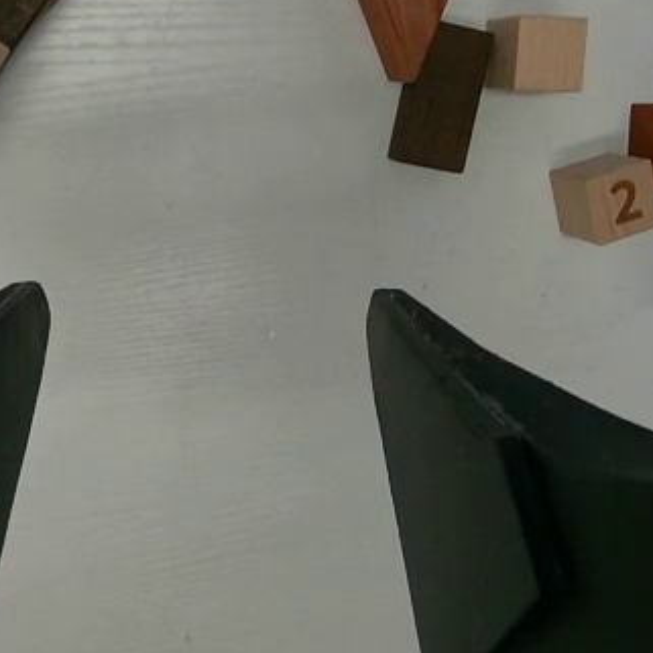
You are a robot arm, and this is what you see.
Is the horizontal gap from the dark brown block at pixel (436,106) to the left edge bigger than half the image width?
yes

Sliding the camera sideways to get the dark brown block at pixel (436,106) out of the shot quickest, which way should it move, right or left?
left

